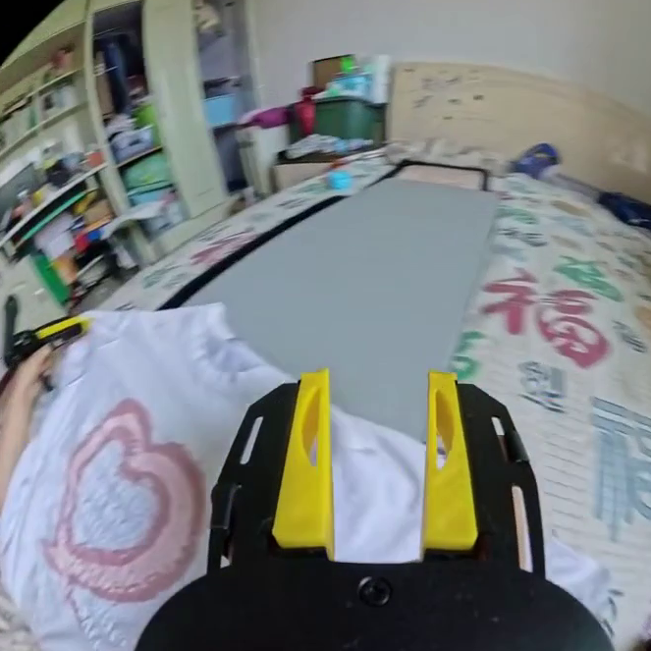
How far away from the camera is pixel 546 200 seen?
1008mm

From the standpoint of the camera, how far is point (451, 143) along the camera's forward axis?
165.0 cm

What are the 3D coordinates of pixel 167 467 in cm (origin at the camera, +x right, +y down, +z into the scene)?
(-22.5, 17.7, 31.8)

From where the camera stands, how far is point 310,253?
70.4 cm

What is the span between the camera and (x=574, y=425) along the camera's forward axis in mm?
255

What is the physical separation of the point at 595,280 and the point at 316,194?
1109 mm

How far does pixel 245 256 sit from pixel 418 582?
2.639ft

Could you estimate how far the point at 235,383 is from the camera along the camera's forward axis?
1.339 feet

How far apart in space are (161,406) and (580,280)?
0.937m

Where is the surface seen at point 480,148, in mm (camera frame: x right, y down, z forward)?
(1012, -1330, 1600)

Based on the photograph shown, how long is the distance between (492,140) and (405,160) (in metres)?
0.748

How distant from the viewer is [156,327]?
1.847ft

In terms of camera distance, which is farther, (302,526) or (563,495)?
(563,495)

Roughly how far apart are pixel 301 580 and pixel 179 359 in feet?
1.666

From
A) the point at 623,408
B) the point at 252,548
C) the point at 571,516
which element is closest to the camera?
the point at 252,548

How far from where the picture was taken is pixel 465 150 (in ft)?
5.150

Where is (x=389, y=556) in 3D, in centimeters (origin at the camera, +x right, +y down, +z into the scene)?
(5.4, 22.4, 20.4)

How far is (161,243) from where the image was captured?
2.715 meters

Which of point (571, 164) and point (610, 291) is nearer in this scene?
point (610, 291)

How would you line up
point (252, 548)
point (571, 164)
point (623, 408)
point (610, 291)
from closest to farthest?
point (252, 548) → point (623, 408) → point (610, 291) → point (571, 164)

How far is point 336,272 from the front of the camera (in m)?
0.609

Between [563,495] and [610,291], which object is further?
[610,291]

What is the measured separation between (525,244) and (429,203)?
39.8 cm
